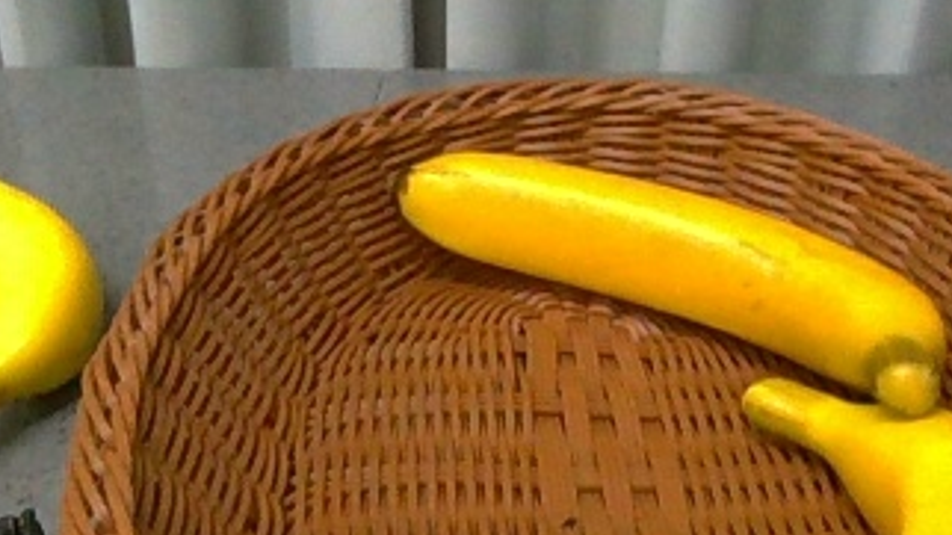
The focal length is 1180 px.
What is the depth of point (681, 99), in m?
0.432
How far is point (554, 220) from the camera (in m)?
0.398
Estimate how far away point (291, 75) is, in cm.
64.5
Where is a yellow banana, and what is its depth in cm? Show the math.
Location: (722, 264)
Edge pixels: (419, 164), (944, 353)
Apparent size = sqrt((944 - 419)**2 + (353 - 164)**2) = 558 px
Physical size ~ 18.1 cm
Depth = focal length * physical size / apparent size = 1180 * 18.1 / 558 = 38.3 cm
